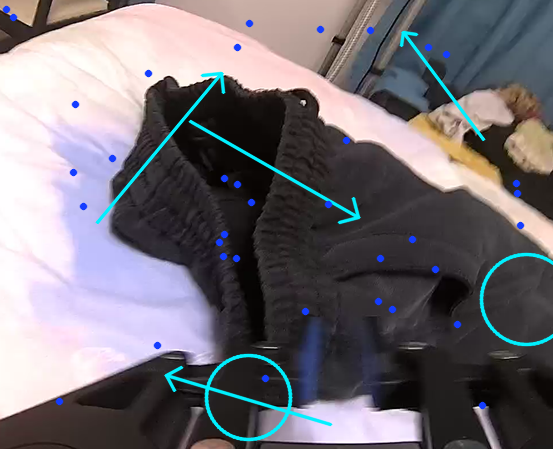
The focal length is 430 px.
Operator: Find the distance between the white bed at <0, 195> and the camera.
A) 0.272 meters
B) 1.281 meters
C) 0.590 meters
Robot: A
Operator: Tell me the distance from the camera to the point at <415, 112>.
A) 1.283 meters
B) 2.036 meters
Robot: A
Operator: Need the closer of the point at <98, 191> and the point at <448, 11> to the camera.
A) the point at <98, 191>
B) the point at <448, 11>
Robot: A
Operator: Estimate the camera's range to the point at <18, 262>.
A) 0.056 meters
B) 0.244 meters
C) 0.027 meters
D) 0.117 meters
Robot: B
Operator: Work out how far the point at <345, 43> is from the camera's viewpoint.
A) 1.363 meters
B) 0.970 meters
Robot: A
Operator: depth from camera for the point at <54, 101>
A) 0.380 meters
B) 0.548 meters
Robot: A
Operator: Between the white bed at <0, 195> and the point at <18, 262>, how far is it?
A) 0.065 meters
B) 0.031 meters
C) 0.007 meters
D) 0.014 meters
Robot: A
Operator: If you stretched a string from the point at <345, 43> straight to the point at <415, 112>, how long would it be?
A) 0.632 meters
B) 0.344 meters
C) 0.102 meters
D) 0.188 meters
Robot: B
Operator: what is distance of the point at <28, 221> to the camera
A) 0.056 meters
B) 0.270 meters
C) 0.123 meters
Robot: B
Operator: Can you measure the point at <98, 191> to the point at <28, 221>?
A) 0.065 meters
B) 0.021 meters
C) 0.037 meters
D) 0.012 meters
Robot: A
